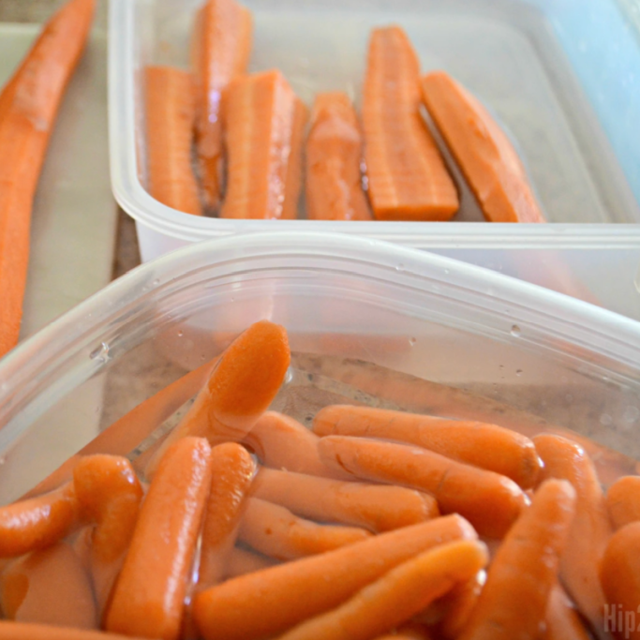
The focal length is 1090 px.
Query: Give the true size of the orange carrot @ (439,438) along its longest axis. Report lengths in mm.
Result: 56 mm
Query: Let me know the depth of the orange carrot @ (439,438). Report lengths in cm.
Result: 27.1 cm
